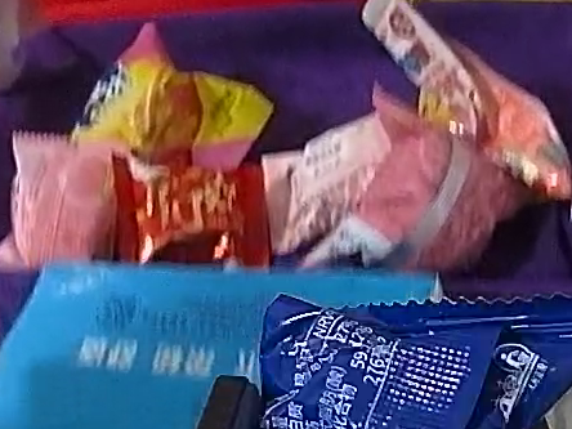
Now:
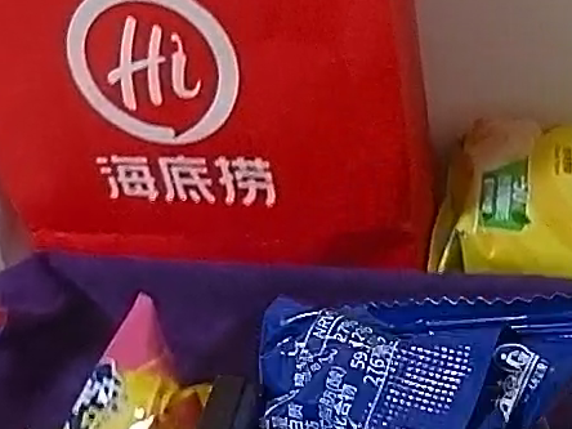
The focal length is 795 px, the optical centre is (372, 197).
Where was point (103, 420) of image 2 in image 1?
[109, 107]
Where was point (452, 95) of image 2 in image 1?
out of view
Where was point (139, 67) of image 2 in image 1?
out of view
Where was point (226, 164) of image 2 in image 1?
out of view
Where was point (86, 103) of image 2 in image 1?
out of view
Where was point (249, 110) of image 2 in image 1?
out of view
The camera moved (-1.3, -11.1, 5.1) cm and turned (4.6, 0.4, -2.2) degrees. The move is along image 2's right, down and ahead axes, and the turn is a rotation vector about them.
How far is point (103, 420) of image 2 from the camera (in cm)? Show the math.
Same point in image 1: (109, 107)
Lens distortion: too large to triangulate
Estimated depth ≈ 30.5 cm
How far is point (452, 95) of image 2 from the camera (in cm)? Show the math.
Same point in image 1: out of view, so can't triangulate
Estimated depth ≈ 46.4 cm
